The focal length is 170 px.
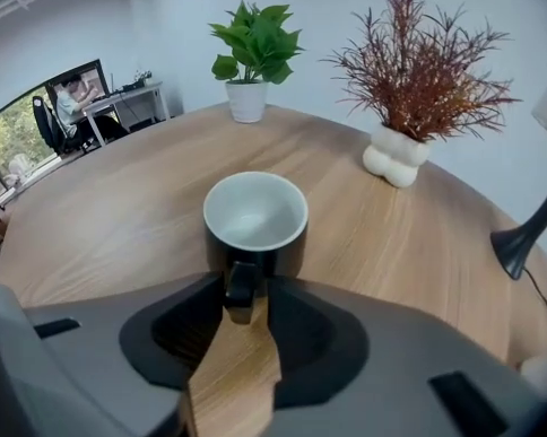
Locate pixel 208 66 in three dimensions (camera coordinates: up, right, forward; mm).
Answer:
(1498, -588, 1192)

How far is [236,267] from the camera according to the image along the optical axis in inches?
4.27

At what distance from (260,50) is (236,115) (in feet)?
0.558

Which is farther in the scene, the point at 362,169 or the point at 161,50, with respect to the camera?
the point at 161,50

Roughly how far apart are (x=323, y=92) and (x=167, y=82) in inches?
90.32

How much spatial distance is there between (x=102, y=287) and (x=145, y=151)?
0.943 ft

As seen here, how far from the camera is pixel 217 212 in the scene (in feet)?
0.444

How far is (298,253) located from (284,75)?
373mm

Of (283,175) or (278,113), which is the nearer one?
(283,175)

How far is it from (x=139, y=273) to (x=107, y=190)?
0.606 feet

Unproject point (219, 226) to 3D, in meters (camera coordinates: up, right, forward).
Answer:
(-0.007, -0.045, 0.139)

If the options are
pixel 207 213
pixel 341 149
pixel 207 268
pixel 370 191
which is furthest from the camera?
pixel 341 149

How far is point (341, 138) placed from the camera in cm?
36.6

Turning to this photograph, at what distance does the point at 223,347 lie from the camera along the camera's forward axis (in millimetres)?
115

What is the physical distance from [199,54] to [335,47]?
4.743 ft

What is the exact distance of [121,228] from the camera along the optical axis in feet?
0.538

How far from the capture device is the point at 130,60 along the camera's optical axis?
4.762ft

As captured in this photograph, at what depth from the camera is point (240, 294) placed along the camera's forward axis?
0.102 meters

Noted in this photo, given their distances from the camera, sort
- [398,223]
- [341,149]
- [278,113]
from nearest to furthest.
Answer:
[398,223] → [341,149] → [278,113]

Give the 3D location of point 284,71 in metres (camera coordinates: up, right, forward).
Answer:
(0.313, 0.036, 0.291)

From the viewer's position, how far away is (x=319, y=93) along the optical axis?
0.781 meters

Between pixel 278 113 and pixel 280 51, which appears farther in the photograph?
pixel 278 113

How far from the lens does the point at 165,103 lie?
179.8 centimetres
